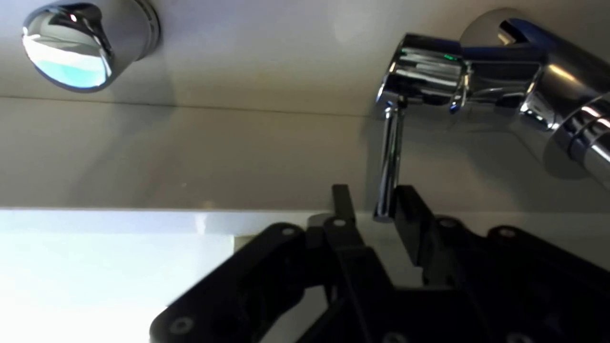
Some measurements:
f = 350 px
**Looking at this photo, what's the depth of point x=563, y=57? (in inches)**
Point x=563, y=57 appears at a camera distance of 6.8 in.

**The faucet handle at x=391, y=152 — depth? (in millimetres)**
The estimated depth of the faucet handle at x=391, y=152 from the camera is 174 mm.

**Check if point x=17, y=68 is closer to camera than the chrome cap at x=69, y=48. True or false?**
False.

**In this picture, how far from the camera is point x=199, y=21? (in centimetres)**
From the viewpoint of this photo, point x=199, y=21 is 21.4 cm away.

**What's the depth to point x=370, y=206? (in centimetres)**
Seen from the camera, point x=370, y=206 lies at a depth of 19.5 cm.

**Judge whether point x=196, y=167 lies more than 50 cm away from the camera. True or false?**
False.

